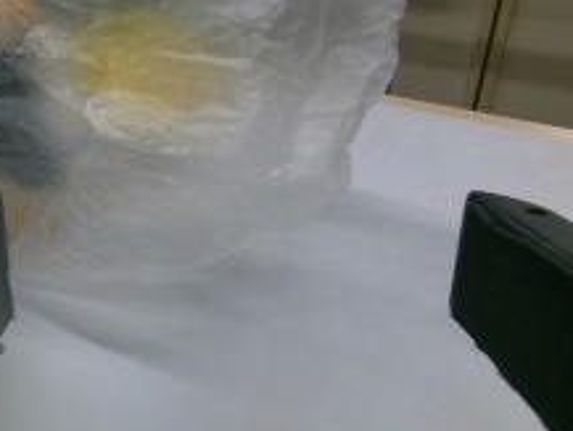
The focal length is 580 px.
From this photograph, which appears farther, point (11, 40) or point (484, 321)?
point (11, 40)

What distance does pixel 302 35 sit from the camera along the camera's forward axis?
0.222 meters

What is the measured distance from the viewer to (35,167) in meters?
0.234

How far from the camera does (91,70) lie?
22.5 cm

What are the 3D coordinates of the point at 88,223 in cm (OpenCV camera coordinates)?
(-8.4, 0.4, 23.4)

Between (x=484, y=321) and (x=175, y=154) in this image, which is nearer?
(x=484, y=321)

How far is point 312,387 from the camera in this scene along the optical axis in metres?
0.232

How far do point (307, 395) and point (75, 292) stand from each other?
0.390 feet

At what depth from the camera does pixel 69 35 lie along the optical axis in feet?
0.738

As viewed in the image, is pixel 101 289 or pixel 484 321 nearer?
pixel 484 321

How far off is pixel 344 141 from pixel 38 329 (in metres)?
0.154

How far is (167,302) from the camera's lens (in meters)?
0.266

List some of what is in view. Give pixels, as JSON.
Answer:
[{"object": "bag", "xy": [125, 54]}]

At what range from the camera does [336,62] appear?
233mm

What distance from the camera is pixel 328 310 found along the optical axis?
0.272 m

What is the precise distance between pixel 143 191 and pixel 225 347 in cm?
7.5

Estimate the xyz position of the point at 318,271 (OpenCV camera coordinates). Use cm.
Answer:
(1.4, 2.7, 29.6)

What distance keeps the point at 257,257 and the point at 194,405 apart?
99 mm
